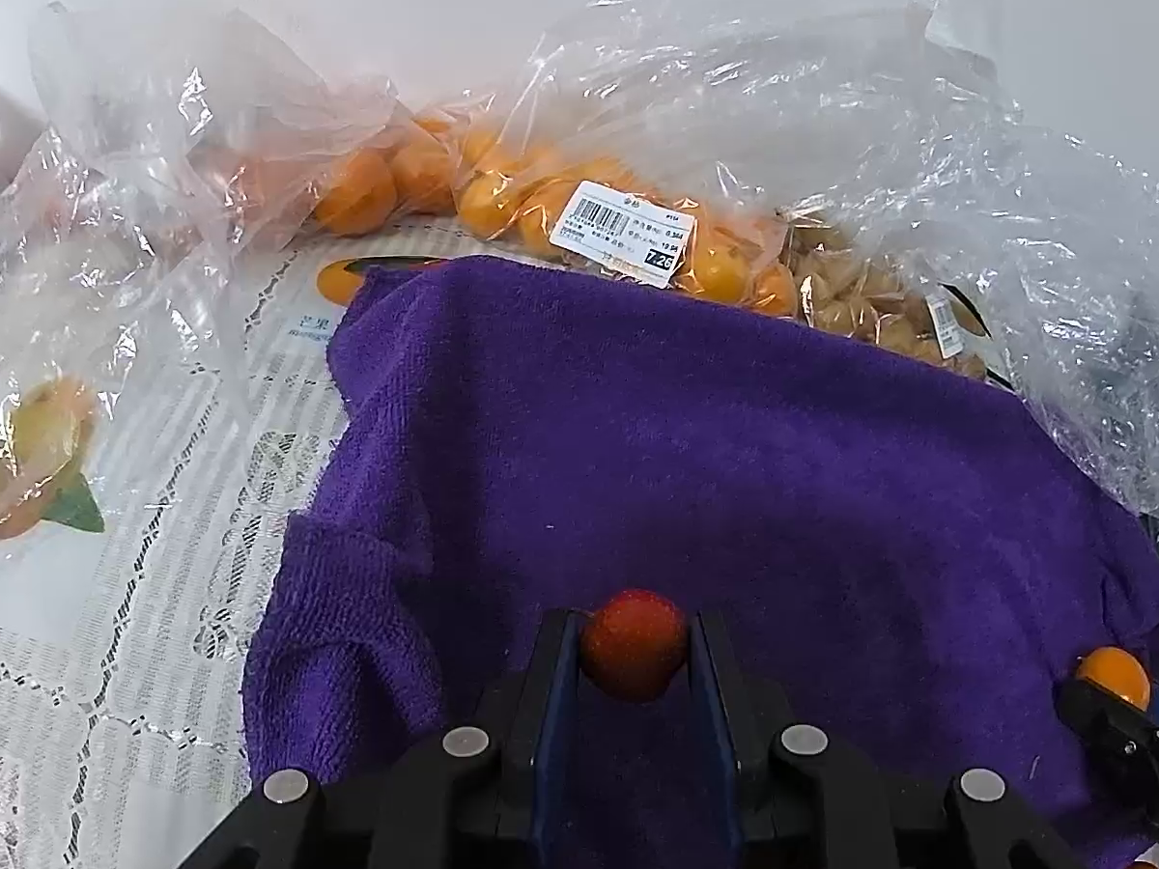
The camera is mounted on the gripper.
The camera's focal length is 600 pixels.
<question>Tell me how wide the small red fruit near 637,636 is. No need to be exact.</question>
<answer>around 20 millimetres</answer>
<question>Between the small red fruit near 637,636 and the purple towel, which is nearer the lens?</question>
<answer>the small red fruit</answer>
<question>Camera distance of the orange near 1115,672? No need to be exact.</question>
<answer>around 165 millimetres</answer>
